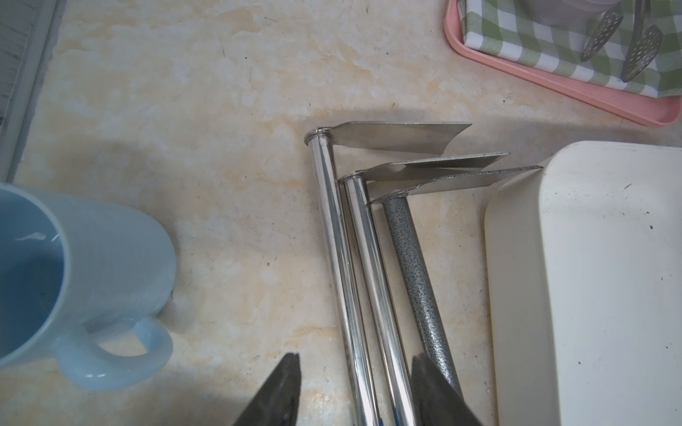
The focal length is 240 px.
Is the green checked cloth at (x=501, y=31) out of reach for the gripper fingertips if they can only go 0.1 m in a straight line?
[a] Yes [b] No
a
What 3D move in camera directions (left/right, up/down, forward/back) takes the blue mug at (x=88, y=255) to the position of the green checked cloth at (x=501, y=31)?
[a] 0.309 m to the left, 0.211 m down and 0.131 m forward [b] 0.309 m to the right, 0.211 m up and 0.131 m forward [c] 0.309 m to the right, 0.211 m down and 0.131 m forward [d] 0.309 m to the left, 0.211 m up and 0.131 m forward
b
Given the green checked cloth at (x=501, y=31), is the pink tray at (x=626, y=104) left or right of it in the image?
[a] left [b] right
b
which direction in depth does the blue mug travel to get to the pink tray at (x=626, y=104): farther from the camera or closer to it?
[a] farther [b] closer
a
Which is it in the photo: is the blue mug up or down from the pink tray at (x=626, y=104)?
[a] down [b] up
a
